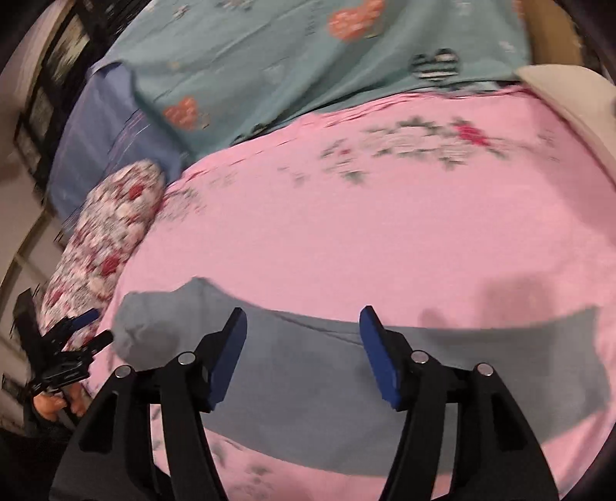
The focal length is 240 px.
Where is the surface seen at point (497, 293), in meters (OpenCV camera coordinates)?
(0.180, 0.039, 0.164)

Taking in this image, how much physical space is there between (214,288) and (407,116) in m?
0.500

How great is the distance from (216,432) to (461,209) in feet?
1.231

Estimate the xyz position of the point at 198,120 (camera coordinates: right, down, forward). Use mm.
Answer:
(-346, -429, 632)

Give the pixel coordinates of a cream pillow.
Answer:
(570,96)

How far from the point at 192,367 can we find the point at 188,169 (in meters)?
0.835

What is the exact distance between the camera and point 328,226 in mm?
320

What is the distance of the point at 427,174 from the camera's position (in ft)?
0.986

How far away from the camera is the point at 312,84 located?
0.500 meters

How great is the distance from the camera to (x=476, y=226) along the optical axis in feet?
0.717

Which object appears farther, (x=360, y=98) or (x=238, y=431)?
(x=360, y=98)

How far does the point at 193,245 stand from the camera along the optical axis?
46.5cm

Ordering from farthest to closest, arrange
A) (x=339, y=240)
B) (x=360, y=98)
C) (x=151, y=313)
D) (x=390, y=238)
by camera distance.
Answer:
(x=360, y=98) > (x=151, y=313) > (x=339, y=240) > (x=390, y=238)

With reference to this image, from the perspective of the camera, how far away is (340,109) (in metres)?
0.526

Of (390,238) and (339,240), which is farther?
(339,240)

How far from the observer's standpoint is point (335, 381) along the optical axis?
18.0cm

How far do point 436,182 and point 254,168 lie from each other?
0.422 meters

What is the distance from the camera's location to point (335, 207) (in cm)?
33.9
